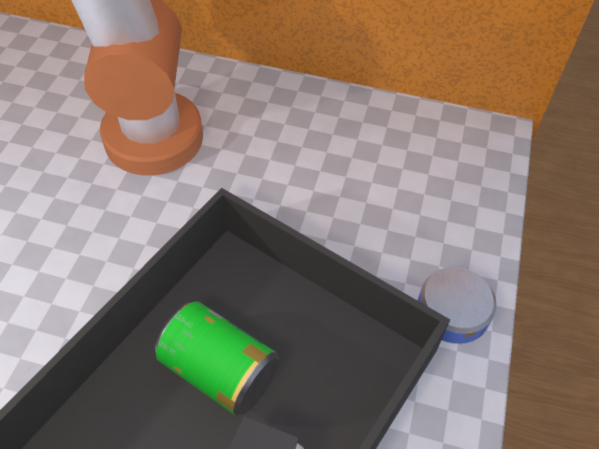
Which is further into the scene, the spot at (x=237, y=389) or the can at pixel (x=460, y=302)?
the can at pixel (x=460, y=302)
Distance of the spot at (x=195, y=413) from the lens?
686 mm
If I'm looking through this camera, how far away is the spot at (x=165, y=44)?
768 mm
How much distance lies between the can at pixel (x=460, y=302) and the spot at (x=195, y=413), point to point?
312 mm
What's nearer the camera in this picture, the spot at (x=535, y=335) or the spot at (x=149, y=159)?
the spot at (x=149, y=159)
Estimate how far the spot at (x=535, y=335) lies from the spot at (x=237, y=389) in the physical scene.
1093 mm
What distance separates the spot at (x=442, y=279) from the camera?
751 mm
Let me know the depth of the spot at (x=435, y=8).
854 mm
